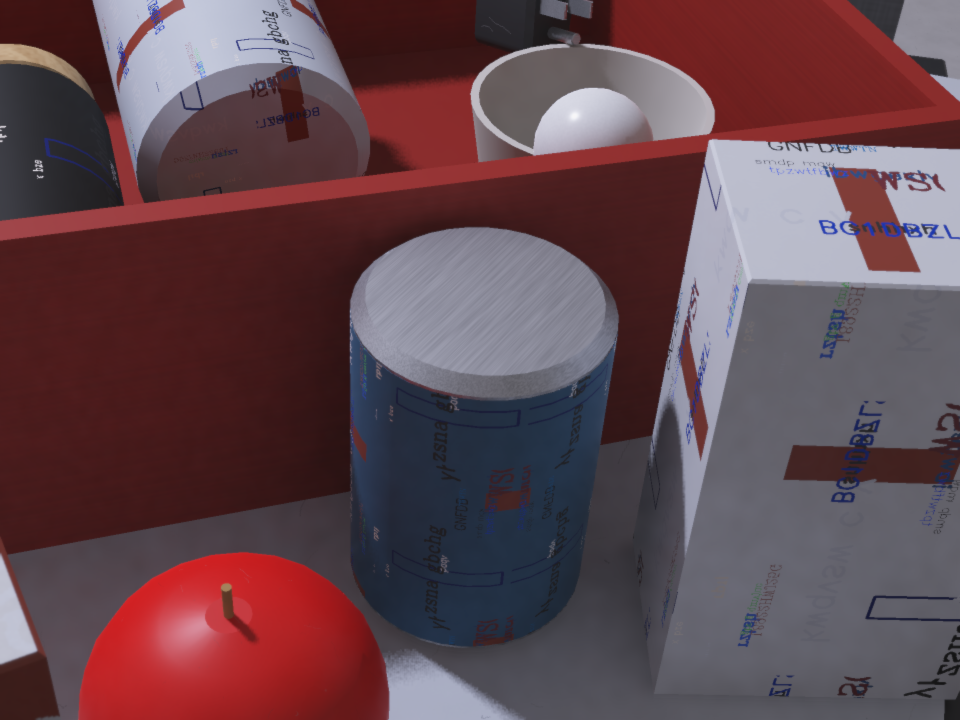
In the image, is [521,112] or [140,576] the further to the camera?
[521,112]

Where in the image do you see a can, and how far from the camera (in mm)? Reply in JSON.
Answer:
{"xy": [475, 431], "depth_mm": 362}

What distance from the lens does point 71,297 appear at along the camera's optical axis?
388mm

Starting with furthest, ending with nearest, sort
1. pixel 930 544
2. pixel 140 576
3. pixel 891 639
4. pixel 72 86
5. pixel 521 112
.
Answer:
pixel 521 112 > pixel 72 86 > pixel 140 576 > pixel 891 639 > pixel 930 544

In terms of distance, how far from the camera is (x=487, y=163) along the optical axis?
41.3cm

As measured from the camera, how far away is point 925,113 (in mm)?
452

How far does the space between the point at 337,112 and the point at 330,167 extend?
2.4 cm

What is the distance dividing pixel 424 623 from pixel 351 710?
0.079 meters

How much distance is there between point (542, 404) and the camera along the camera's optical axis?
36.0 centimetres

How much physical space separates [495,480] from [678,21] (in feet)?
1.072

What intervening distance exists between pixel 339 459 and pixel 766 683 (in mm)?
154

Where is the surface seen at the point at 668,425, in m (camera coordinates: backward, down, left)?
(-0.406, 0.019, -0.055)

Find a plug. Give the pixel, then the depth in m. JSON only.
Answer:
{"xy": [527, 22], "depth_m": 0.546}

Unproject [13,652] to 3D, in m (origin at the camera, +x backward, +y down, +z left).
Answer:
(-0.166, 0.035, 0.056)

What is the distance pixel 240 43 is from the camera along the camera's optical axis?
471mm

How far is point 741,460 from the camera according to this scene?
353mm

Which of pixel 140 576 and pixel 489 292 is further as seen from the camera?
pixel 140 576

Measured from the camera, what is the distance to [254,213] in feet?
1.277

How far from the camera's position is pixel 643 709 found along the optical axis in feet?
1.352
